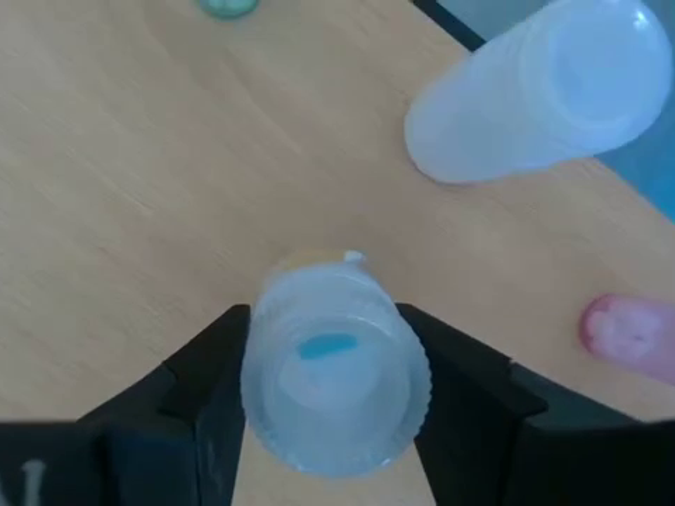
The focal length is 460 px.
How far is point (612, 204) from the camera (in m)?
0.15
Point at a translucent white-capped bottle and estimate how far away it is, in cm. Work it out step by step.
Position in the image: (329, 383)
Endpoints: (249, 424), (403, 319)
Apparent size = √((403 − 249)² + (424 − 319)²) = 186 px
True size ≈ 3.3 cm
Distance from the camera = focal length × true size ÷ apparent size = 460 × 3.3 ÷ 186 = 8.2 cm
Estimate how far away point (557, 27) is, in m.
0.08
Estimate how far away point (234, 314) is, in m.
0.10
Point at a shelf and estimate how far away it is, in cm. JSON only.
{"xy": [40, 183], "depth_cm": 13.5}
